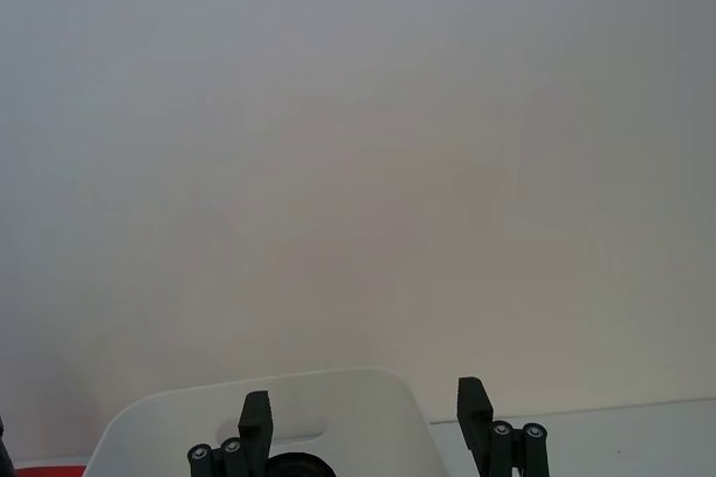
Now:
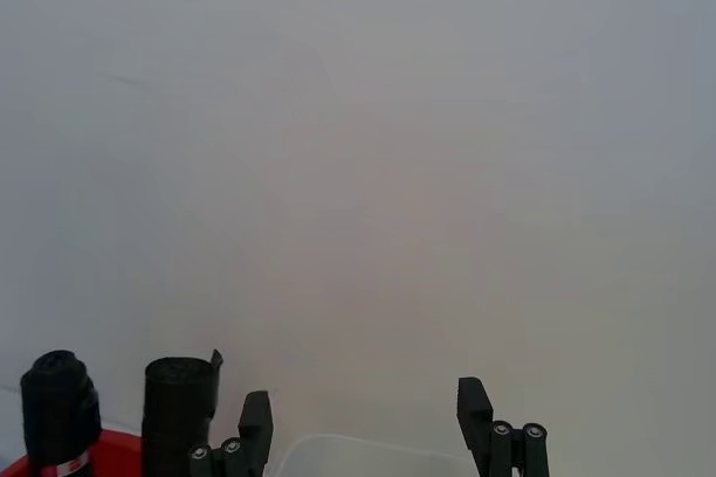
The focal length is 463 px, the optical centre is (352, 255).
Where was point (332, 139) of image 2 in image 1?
[49, 59]
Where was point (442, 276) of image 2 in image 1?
[236, 190]
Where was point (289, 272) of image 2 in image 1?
[64, 234]
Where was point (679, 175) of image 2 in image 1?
[437, 20]
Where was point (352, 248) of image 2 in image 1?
[126, 186]
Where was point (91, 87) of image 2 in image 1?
out of view
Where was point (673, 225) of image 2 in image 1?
[445, 75]
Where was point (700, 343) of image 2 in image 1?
[496, 188]
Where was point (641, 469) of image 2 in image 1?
[477, 319]
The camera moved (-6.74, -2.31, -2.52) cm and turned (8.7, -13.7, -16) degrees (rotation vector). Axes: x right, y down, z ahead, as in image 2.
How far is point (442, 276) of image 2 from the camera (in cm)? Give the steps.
Match in image 1: (236, 190)
Lens distortion: small
Without the rotation = (236, 190) rotated by (-8.7, 13.7, 16) degrees = (360, 248)
Parallax in x = 360 − 442 = -82 px
Pixels from centre = 360 − 352 = 8 px
Depth = (focal length × move right − pixels from centre × move ahead) ÷ parallax = (463 × (-6.74) − 8 × (-2.52)) ÷ (-82) = (-3120.62 − (-20.16)) ÷ (-82) = -3100.46 ÷ (-82) = 37.8 cm
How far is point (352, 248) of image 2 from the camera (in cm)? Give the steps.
Match in image 1: (126, 186)
Lens distortion: small
Without the rotation = (126, 186) rotated by (-8.7, 13.7, 16) degrees = (268, 219)
Parallax in x = 268 − 352 = -84 px
Pixels from centre = 268 − 352 = -84 px
Depth = (focal length × move right − pixels from centre × move ahead) ÷ parallax = (463 × (-6.74) − (-84) × (-2.52)) ÷ (-84) = (-3120.62 − 211.68) ÷ (-84) = -3332.3 ÷ (-84) = 39.7 cm
